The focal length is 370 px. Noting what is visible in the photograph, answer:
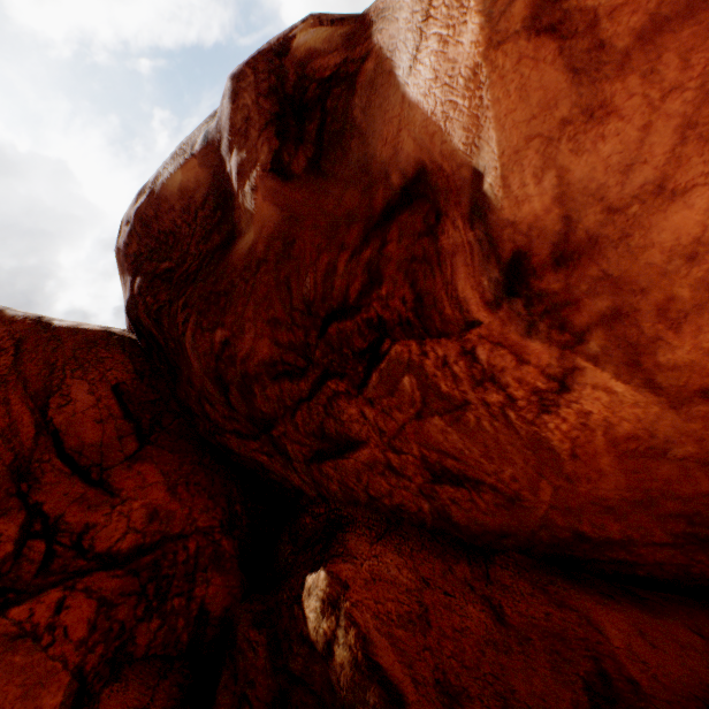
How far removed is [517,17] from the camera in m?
3.96

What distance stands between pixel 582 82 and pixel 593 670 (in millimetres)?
7448

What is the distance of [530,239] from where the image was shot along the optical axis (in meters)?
4.34

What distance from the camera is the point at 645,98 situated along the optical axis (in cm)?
349

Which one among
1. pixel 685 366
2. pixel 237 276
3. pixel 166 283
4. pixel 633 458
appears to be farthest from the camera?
pixel 166 283

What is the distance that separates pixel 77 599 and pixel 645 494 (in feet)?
32.0

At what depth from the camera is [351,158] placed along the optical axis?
671 centimetres

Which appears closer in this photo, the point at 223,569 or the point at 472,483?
the point at 472,483

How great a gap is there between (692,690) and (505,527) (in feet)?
9.42

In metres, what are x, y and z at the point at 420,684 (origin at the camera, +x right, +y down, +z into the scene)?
(0.95, 4.76, 5.26)

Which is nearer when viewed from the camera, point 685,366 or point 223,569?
point 685,366

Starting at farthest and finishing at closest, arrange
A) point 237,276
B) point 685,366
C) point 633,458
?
point 237,276, point 633,458, point 685,366

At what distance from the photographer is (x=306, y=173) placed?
6993 millimetres

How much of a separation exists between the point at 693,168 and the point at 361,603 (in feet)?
22.9

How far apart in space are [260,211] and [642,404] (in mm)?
7136

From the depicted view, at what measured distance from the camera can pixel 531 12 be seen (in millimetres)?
3891

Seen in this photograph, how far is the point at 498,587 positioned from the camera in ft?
21.4

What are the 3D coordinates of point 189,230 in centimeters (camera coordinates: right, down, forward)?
(-457, -342, 1022)

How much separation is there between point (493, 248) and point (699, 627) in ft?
23.0

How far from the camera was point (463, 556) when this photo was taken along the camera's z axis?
727 centimetres

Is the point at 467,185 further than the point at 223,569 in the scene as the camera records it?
No

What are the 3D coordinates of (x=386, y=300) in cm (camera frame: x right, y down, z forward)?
(50, -84, 581)

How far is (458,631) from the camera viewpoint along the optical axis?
5858 millimetres
